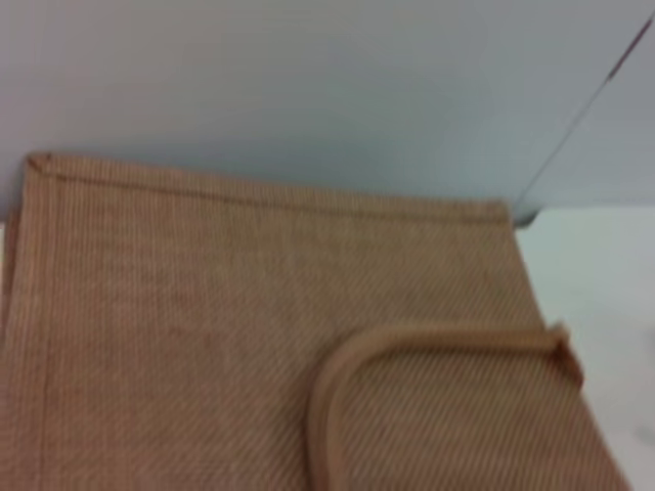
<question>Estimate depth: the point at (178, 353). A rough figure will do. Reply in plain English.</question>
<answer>Measured from the camera, the point at (178, 353) is 25 centimetres away.</answer>
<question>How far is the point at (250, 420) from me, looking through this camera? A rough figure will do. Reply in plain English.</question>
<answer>From the lens, the point at (250, 420) is about 24 centimetres away.</answer>
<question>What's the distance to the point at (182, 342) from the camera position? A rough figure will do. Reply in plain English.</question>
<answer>The image puts the point at (182, 342) at a depth of 25 centimetres.</answer>
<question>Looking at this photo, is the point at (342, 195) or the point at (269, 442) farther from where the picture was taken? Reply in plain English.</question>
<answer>In terms of distance to the camera, between the point at (342, 195) and the point at (269, 442) the larger belongs to the point at (342, 195).</answer>
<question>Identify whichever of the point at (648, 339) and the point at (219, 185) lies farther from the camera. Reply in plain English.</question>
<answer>Between the point at (648, 339) and the point at (219, 185), the more distant from the lens is the point at (648, 339).</answer>
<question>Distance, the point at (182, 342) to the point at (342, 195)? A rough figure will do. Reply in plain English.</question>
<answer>A straight line from the point at (182, 342) to the point at (342, 195) would be 12 centimetres long.</answer>
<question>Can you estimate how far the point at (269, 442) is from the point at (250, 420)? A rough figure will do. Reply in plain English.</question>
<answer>The point at (250, 420) and the point at (269, 442) sit about 1 centimetre from each other.</answer>
